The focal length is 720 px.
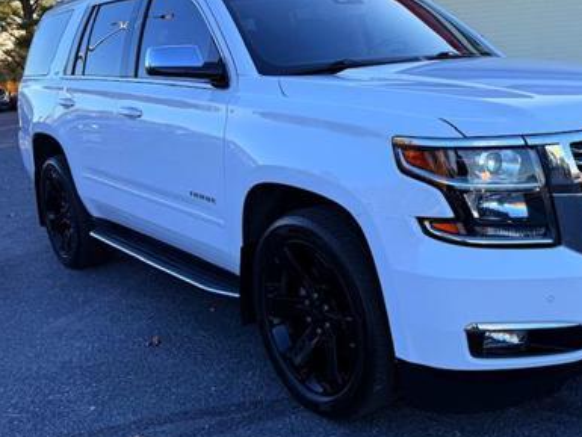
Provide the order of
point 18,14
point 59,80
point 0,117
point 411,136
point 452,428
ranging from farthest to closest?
point 18,14
point 0,117
point 59,80
point 452,428
point 411,136

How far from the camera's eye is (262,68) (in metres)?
3.42

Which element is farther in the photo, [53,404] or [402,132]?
[53,404]

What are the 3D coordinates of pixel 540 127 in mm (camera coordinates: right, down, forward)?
(851, -309, 2366)

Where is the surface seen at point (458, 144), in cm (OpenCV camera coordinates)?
(57, -25, 239)

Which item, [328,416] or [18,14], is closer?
[328,416]

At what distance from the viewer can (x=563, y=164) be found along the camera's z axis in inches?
93.4

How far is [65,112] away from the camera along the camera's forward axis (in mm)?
5335

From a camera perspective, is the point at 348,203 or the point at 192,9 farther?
the point at 192,9

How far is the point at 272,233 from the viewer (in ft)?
10.5

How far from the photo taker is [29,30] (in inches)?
1559

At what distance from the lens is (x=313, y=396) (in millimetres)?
3205

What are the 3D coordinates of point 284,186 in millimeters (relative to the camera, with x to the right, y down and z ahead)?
(-23, -141, 3173)

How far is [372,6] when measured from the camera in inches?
164

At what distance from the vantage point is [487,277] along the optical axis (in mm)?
2353

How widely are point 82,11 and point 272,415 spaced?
3.49 m

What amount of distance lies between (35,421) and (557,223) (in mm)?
2563

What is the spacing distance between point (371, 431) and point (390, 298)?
0.82 m

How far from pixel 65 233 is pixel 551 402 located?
4.09 meters

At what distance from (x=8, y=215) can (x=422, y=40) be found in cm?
598

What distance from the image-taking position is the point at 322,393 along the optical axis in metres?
3.18

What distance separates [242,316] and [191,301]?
4.48 ft

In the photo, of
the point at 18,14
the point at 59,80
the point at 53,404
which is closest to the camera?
the point at 53,404
